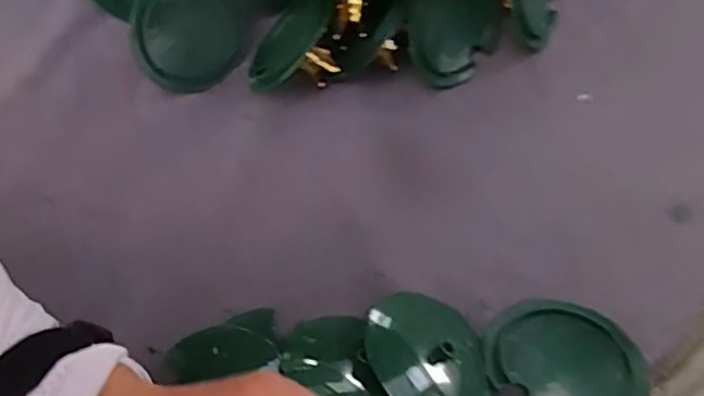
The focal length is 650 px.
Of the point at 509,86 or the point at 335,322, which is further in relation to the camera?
the point at 509,86

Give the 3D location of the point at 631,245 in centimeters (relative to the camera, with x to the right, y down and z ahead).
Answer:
(15.8, 2.6, 41.5)

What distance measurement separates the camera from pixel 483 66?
443mm

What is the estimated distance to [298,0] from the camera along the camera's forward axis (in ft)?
1.355

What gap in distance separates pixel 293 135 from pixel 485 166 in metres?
0.121

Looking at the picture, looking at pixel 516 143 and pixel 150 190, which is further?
pixel 516 143

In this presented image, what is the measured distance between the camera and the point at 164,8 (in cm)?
39.3

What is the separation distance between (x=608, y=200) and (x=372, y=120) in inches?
5.84

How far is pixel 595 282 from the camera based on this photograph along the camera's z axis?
0.405 metres

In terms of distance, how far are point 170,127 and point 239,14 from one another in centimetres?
8.7

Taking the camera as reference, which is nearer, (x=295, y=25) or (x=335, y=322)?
(x=335, y=322)

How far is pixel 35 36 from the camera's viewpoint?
0.411 meters

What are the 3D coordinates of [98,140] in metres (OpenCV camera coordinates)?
(-0.163, -0.037, 0.395)

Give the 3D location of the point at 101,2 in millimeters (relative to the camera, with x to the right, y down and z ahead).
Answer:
(-172, -135, 420)

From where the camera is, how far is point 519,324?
14.94 inches

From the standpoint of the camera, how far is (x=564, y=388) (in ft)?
1.176

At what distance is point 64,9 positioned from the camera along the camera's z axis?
42.3 cm

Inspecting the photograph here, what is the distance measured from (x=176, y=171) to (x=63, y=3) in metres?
0.153

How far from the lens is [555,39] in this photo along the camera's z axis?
1.512ft

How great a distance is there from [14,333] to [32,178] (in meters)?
0.167

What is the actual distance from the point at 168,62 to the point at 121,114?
4.5cm
